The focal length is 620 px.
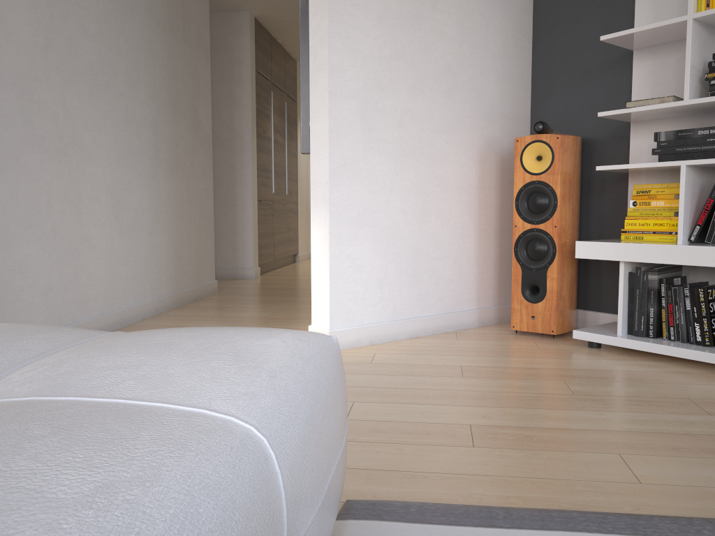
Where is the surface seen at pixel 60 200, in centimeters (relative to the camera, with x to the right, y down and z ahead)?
(-138, -31, 288)

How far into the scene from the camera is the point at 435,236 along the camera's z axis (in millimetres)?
3201

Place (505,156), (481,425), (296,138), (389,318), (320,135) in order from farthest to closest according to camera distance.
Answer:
(296,138) > (505,156) > (389,318) > (320,135) > (481,425)

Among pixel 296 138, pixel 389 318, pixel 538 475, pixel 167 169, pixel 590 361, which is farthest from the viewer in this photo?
pixel 296 138

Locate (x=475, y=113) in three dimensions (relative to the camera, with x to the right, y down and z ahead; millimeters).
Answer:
(630, -829, 3317)

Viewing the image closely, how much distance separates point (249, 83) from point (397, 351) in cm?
383

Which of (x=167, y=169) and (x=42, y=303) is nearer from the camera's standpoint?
(x=42, y=303)

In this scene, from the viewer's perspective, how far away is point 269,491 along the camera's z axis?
2.08ft

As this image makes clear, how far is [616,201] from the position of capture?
3214mm

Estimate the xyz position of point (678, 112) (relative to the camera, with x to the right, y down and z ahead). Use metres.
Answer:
(1.44, -0.70, 2.79)

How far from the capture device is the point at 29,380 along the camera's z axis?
78cm

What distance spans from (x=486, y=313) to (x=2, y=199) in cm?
242

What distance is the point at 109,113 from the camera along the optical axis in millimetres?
3304

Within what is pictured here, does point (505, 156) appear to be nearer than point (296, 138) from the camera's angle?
Yes

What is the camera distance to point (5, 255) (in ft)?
8.26

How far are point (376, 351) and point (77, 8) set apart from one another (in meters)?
2.19

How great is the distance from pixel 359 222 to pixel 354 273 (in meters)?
0.24

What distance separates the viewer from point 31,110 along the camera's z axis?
8.78ft

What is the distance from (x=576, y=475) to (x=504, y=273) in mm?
2142

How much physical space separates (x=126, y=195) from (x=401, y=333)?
1746 mm

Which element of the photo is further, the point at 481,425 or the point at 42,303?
the point at 42,303

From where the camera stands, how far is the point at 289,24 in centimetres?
617

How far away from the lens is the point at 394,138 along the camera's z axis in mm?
2989
